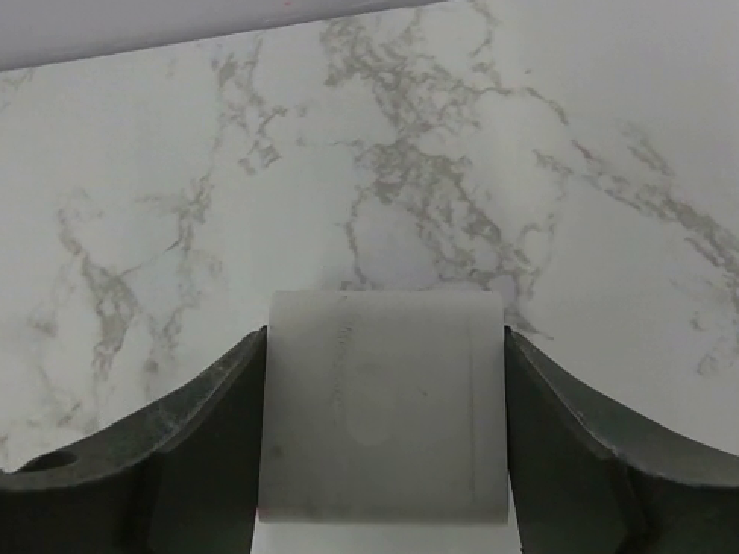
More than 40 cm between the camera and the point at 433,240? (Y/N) N
